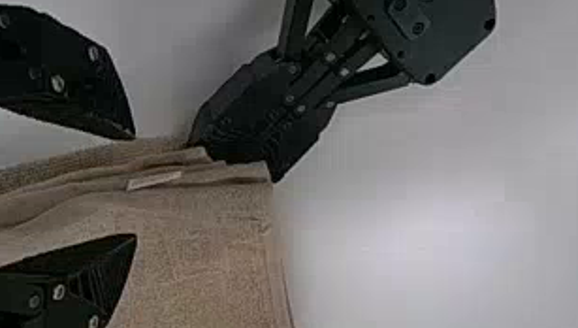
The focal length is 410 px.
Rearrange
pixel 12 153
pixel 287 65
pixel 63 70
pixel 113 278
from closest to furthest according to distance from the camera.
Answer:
pixel 63 70 < pixel 113 278 < pixel 287 65 < pixel 12 153

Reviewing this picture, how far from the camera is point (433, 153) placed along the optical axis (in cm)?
31.8

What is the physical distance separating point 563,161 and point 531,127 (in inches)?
2.24

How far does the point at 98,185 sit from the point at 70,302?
0.10 meters

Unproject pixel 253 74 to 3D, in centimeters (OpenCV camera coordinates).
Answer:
(-1.8, -4.4, 20.3)

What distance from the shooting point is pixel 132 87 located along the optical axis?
9.21 inches

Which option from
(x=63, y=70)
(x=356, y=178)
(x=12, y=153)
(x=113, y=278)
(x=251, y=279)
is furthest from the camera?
(x=356, y=178)

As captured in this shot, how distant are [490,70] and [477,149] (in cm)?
6.1

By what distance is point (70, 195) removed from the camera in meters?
0.21

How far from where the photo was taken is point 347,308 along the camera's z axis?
0.33 m

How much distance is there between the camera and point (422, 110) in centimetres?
30.3

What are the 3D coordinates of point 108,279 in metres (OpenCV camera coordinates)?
(-0.070, 0.045, 0.154)

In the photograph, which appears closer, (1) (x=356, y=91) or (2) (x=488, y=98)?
(1) (x=356, y=91)

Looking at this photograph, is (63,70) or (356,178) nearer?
(63,70)

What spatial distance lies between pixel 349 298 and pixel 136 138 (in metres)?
0.21

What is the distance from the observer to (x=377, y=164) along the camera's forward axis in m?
0.30

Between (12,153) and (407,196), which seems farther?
(407,196)

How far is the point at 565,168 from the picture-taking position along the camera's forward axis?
14.61 inches

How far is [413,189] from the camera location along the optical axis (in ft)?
1.05

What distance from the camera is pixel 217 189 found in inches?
8.90

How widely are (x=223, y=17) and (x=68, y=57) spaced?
121 mm

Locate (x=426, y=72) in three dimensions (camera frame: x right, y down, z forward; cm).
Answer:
(6.6, -4.4, 20.1)
